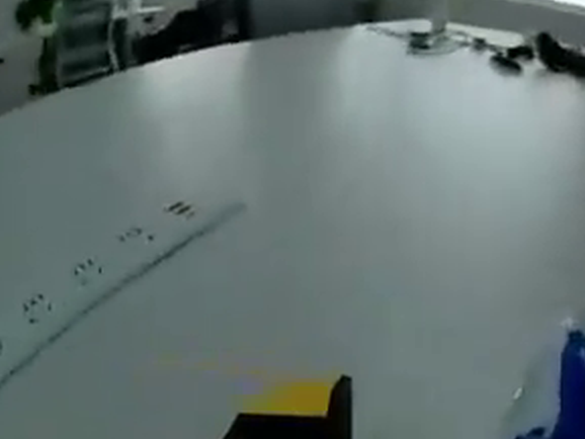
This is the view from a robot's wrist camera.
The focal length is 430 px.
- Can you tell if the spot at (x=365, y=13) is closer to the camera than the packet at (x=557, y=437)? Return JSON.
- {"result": false}
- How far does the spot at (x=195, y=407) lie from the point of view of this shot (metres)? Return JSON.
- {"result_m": 0.166}
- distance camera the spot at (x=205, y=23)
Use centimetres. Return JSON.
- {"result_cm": 223.9}
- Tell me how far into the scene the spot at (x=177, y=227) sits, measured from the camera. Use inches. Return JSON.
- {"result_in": 11.3}
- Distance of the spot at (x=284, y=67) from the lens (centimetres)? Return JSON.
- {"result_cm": 70.6}
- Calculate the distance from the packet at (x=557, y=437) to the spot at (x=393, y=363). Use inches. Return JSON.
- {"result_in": 3.1}
